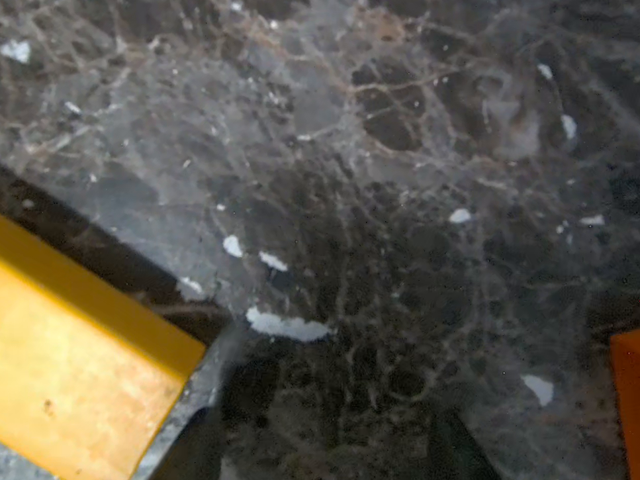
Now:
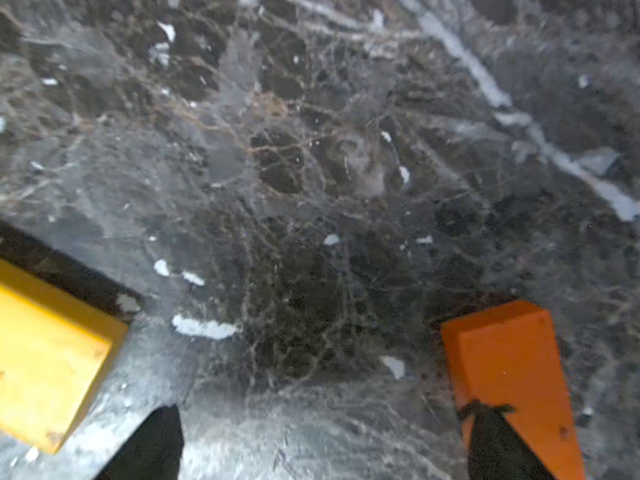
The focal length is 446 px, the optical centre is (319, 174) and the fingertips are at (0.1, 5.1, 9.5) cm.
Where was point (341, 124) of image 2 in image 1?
[479, 52]
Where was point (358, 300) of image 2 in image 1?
[494, 300]
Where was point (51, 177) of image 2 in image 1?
[91, 123]
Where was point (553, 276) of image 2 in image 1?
out of view
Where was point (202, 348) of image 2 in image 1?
[285, 352]
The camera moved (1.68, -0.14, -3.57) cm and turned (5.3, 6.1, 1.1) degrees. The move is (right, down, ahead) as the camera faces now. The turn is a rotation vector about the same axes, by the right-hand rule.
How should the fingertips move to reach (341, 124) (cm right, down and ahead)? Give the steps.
Same point in image 1: (479, 52)
Lens distortion: small
With the camera's turn undone = (479, 52) rotated by (-5.3, -6.1, -1.1) degrees = (423, 96)
Shift in x = 423 - 341 = 82 px
Pixels from centre = 423 - 319 = 104 px
Depth = (focal length * move right - pixels from centre * move ahead) / shift = (446 * 1.68 - 104 * (-3.57)) / 82 = (749.28 - (-371.28)) / 82 = 1120.56 / 82 = 13.7 cm
Right of the camera = (x - centre x) * depth / focal length = (341 - 319) * 13.7 / 446 = 0.7 cm
Down from the camera = (y - centre y) * depth / focal length = (124 - 174) * 13.7 / 446 = -1.5 cm
From the fingertips = (right, down, depth) - fingertips = (0.7, -1.5, 13.7) - (0.1, 5.1, 9.5) = (0.6, -6.6, 4.2) cm
Is that point where the fingertips would close? no
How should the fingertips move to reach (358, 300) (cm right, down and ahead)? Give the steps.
Same point in image 1: (494, 300)
Lens distortion: small
With the camera's turn undone = (494, 300) rotated by (-5.3, -6.1, -1.1) degrees = (448, 337)
Shift in x = 448 - 358 = 90 px
Pixels from centre = 448 - 319 = 129 px
Depth = (focal length * move right - pixels from centre * move ahead) / shift = (446 * 1.68 - 129 * (-3.57)) / 90 = (749.28 - (-460.53)) / 90 = 1209.81 / 90 = 13.4 cm
Right of the camera ≈ 1.2 cm
Down from the camera ≈ 3.5 cm
From the fingertips = (right, down, depth) - fingertips = (1.2, 3.5, 13.4) - (0.1, 5.1, 9.5) = (1.1, -1.6, 3.9) cm
Is that point where the fingertips would close? no
